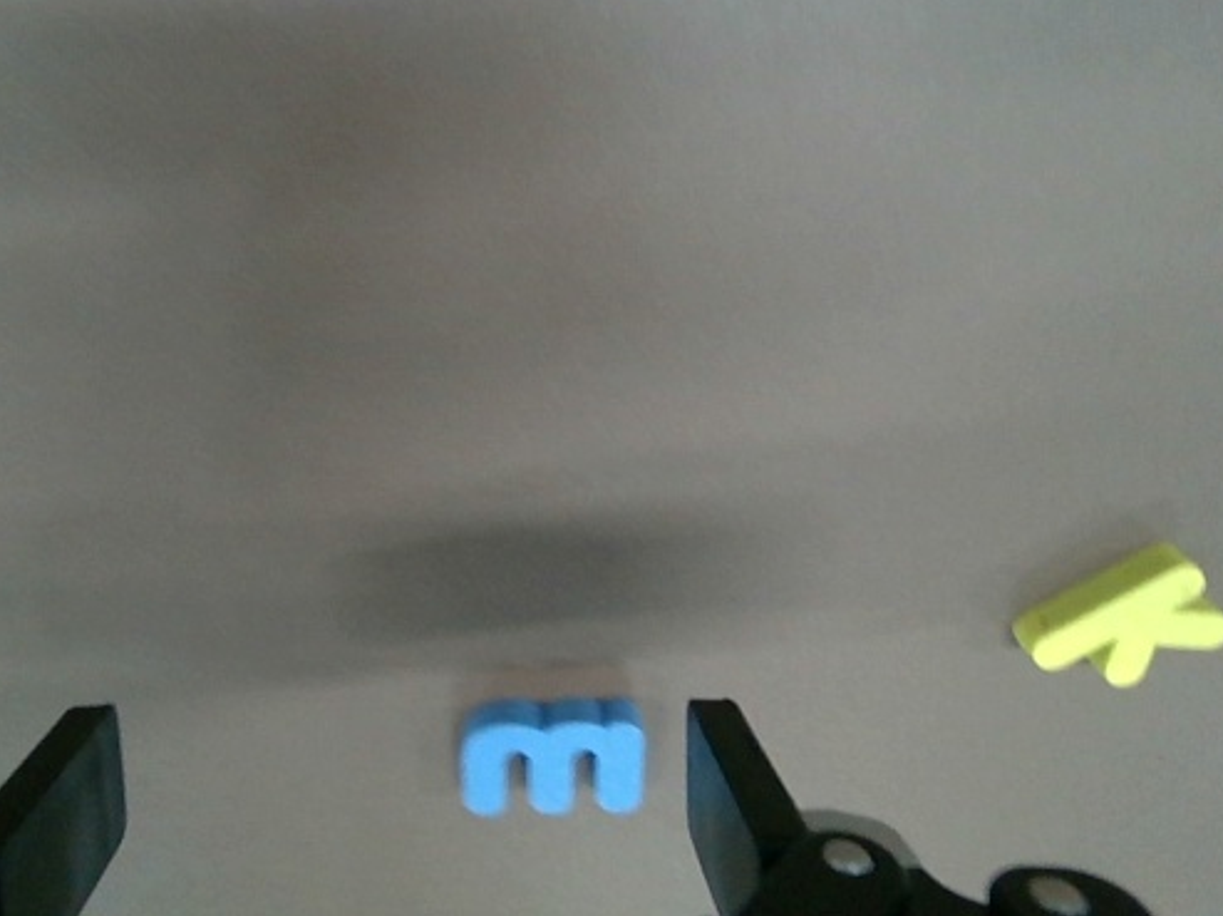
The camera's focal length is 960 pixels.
Cropping in from just one edge, from which edge, top or bottom, would the blue letter at 551,758 survive longer than the yellow letter at 1127,614?
top

Sweeping your gaze up the frame from its lower edge, which would you notice first, the blue letter at 551,758 or the yellow letter at 1127,614?
the blue letter

If paper is unrolled rightward across the image from beyond both, which of the yellow letter at 1127,614 or the blue letter at 551,758 vanishes under it first?
the blue letter

If the yellow letter at 1127,614 and the blue letter at 551,758 were packed into a tray keeping their left-to-right order from the photo, which end would the yellow letter at 1127,614 go in, right or left?
right

